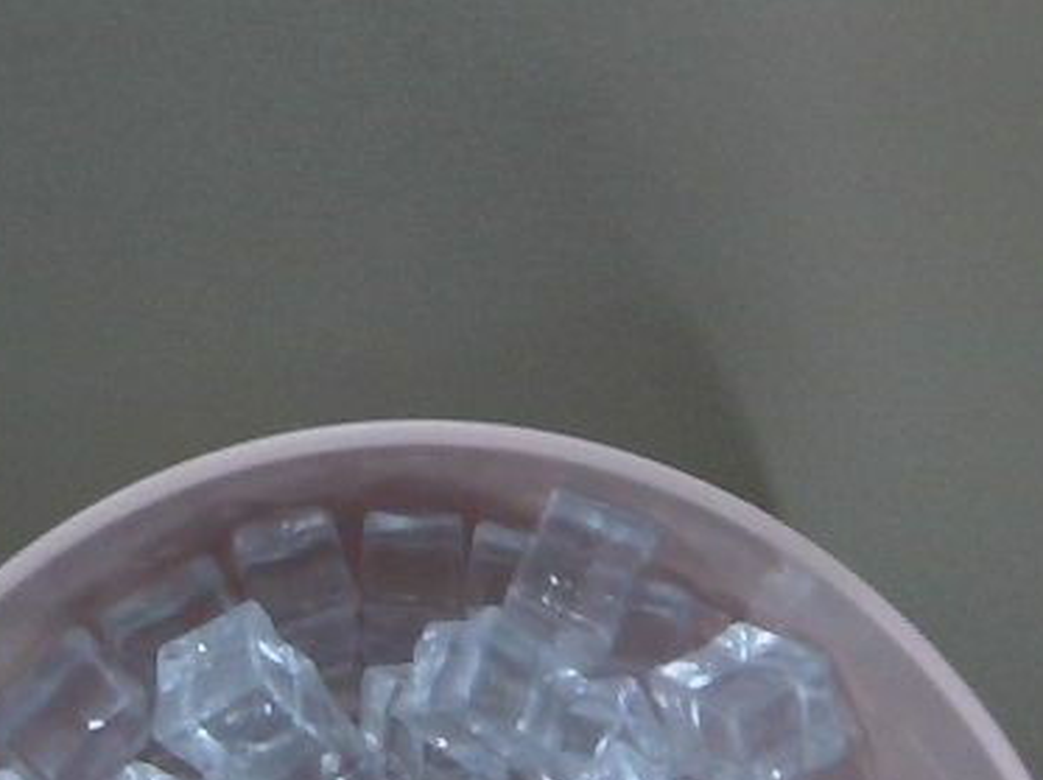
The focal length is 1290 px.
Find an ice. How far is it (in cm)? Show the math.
Position in the image: (750, 703)
Edges: (678, 757), (828, 670)
Size in pixels = sqrt((828 - 678)^2 + (757 - 670)^2) = 173 px
True size ≈ 3.0 cm
Depth = focal length * true size / size in pixels = 1290 * 3.0 / 173 = 22.4 cm
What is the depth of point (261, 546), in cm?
24.7
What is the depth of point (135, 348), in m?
0.29
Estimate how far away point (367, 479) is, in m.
0.24
